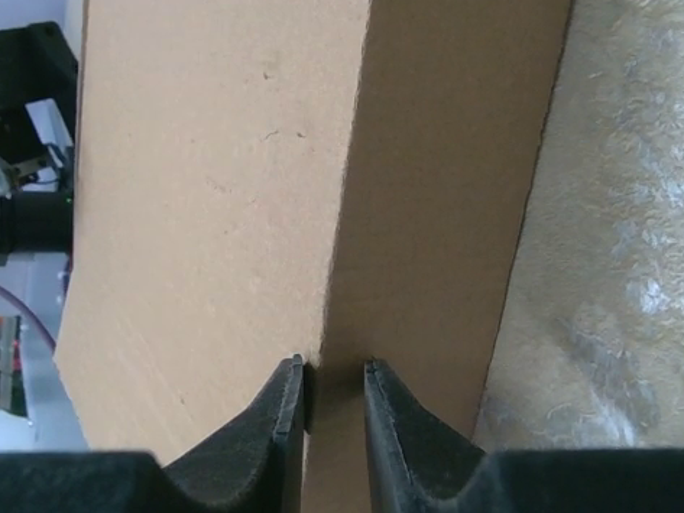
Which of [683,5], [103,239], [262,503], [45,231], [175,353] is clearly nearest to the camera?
[262,503]

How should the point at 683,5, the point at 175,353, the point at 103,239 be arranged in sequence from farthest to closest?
the point at 103,239 → the point at 175,353 → the point at 683,5

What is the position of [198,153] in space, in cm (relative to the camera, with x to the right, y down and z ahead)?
(-4.8, -3.4, 20.8)

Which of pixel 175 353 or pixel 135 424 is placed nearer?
pixel 175 353

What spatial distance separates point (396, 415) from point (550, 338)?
75mm

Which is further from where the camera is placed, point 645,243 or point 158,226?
point 158,226

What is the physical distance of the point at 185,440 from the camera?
8.56 inches

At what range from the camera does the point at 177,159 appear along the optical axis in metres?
0.225

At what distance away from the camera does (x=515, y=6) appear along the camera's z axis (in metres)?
0.146

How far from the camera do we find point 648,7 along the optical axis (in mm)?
137

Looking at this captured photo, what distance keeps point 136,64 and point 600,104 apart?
191 mm

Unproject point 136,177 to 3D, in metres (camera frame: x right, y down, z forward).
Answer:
(-0.087, -0.034, 0.264)

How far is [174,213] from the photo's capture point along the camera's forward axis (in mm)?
228

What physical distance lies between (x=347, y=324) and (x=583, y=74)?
0.275 ft

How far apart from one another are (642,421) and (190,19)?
0.597 feet

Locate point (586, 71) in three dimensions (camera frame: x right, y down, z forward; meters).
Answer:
(0.060, -0.045, 0.151)

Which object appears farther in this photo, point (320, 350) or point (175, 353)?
point (175, 353)

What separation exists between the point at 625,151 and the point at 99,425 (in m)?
0.268

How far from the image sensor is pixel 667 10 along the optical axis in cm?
13.4

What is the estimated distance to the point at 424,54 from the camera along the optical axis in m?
0.139

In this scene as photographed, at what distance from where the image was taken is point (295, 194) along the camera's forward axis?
6.19 inches

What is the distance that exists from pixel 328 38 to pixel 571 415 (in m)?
0.110

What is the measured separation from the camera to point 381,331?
15.7 centimetres
